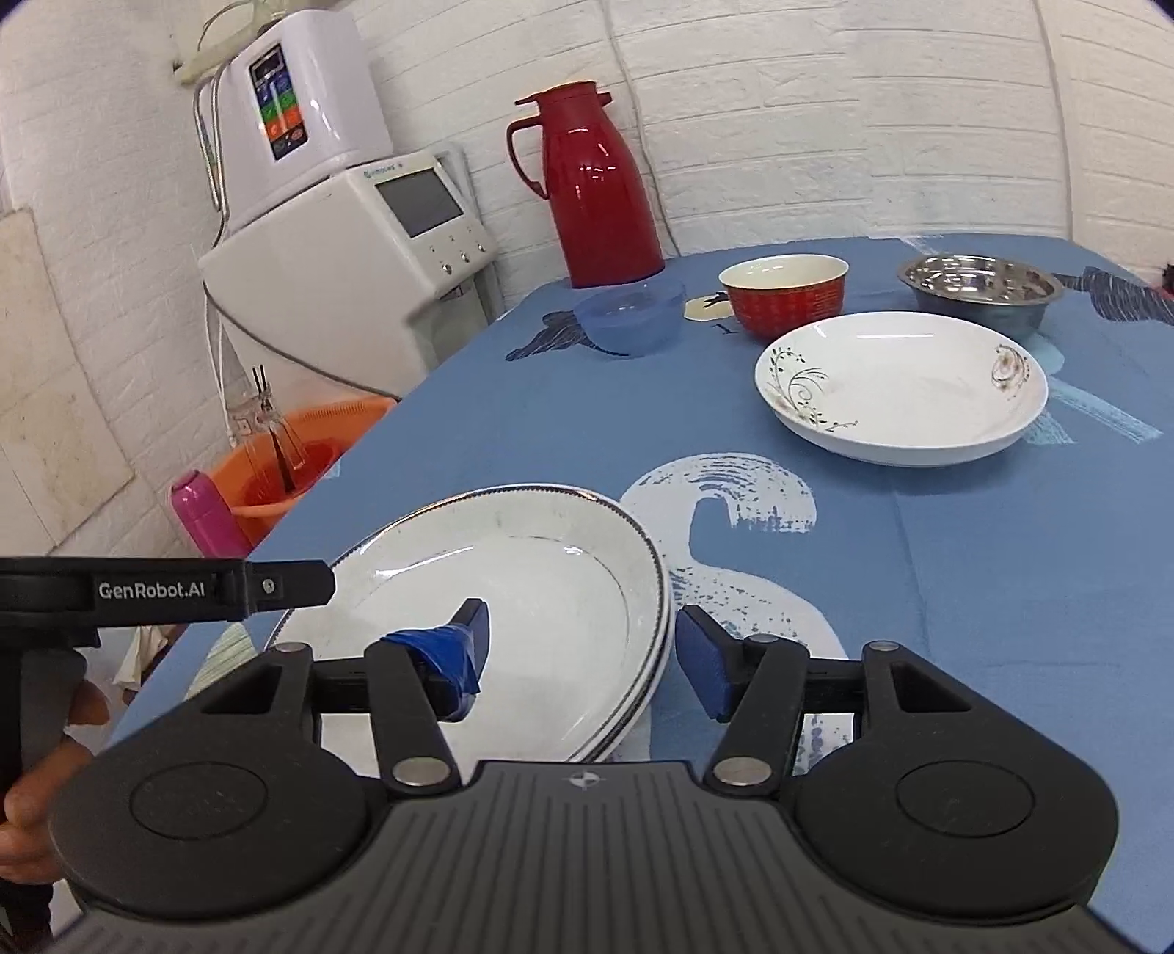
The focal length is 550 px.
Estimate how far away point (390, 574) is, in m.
0.255
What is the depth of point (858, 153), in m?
0.608
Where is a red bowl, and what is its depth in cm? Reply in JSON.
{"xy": [780, 293], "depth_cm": 36.3}
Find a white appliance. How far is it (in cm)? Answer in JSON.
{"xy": [352, 279], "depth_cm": 68.0}
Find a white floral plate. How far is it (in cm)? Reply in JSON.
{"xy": [899, 389], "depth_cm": 30.2}
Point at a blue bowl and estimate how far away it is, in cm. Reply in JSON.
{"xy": [633, 319], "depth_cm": 43.7}
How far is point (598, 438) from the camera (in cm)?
35.9
